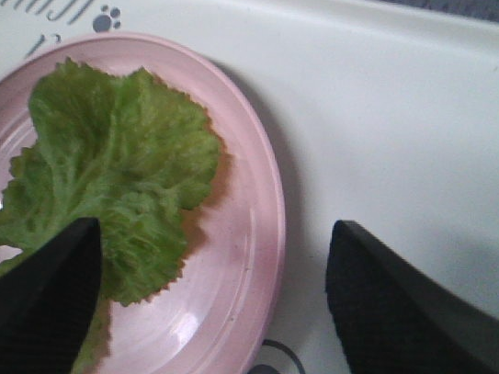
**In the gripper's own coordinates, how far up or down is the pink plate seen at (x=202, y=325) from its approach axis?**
It's 8.2 cm down.

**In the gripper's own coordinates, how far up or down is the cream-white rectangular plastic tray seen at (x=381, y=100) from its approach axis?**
It's 1.1 cm up.

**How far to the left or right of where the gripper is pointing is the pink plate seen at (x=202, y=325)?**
That's 0.5 cm left.

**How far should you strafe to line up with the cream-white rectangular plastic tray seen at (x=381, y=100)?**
Looks like 8.0 cm right.

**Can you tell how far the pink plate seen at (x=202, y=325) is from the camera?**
20.8 cm or so.

